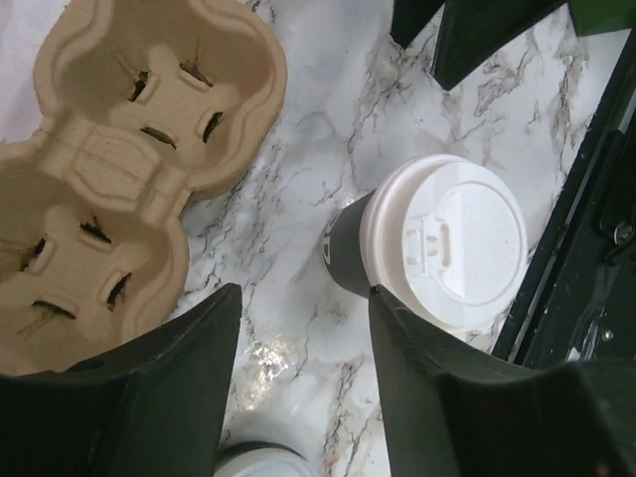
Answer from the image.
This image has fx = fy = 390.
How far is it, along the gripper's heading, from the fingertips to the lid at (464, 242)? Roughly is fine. It's 3 cm.
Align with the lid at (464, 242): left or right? Hmm, right.
